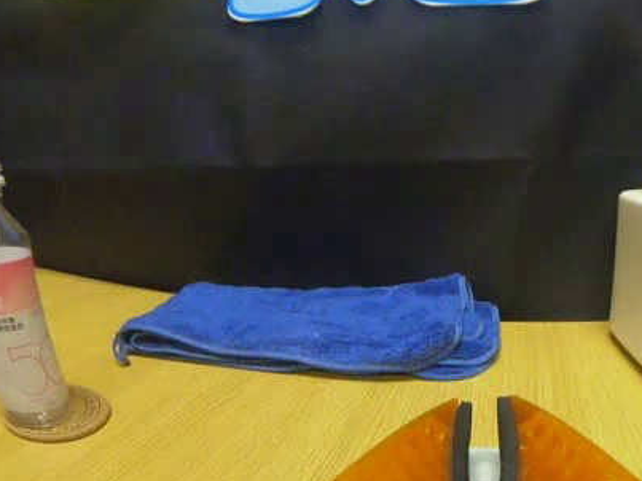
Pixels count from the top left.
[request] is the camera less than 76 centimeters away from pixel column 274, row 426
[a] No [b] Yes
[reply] b
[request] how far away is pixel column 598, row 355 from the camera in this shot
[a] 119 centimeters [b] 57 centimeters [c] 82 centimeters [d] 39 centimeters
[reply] d
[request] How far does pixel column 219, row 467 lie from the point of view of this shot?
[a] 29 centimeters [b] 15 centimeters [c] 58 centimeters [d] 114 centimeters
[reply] a
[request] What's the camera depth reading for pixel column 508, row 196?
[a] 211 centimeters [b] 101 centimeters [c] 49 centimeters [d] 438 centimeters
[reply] c
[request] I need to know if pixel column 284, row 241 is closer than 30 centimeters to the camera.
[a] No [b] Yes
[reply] a
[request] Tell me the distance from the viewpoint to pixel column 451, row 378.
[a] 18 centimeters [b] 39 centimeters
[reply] b
